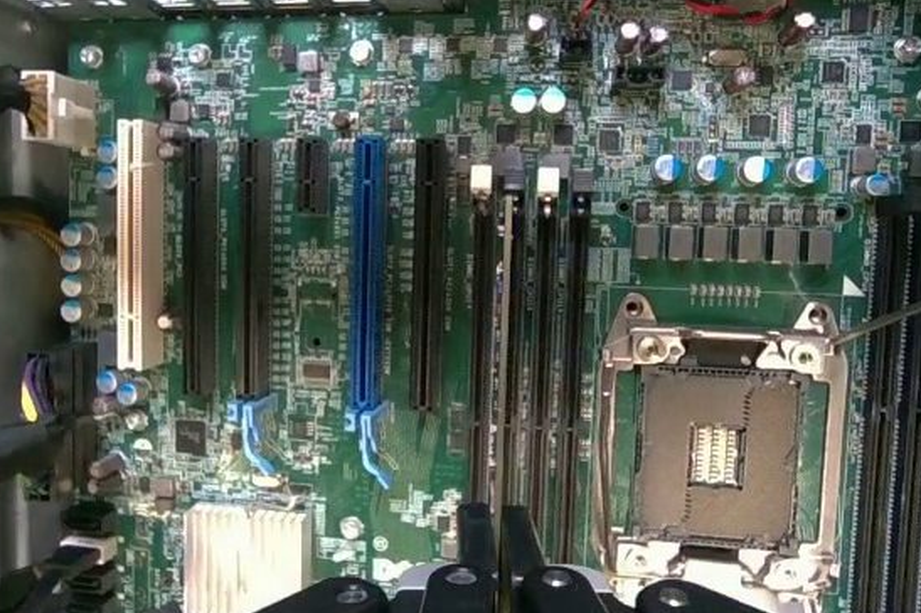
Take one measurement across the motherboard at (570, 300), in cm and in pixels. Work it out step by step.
True size ≈ 28.4 cm
Endpoints: (66, 300), (908, 300)
Size in the image = 908 − 66 = 842 px
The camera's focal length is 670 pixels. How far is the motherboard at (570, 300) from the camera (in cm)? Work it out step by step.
Distance from the camera = focal length × true size / size in the image = 670 × 28.4 / 842 = 22.6 cm
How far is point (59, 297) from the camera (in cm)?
24.7
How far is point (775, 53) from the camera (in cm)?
20.7
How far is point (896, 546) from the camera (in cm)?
20.6
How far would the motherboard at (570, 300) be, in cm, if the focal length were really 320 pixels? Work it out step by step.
Distance from the camera = focal length × true size / size in the image = 320 × 28.4 / 842 = 10.8 cm
